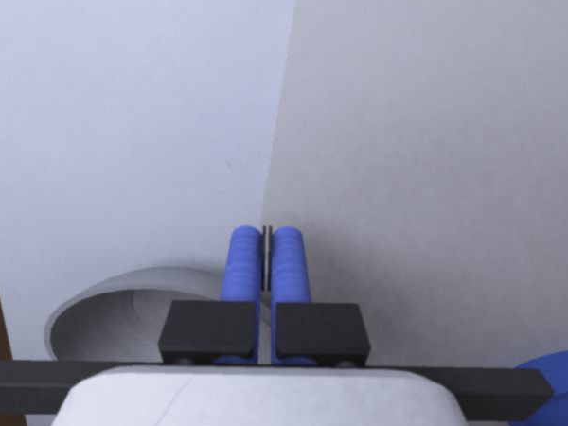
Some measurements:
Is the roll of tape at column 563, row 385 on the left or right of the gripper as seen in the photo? right
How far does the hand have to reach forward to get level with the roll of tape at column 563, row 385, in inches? around 0.6 inches
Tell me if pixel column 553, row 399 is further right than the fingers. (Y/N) Y
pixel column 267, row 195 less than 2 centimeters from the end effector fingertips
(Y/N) N
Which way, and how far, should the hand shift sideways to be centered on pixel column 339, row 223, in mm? right by 37 millimeters
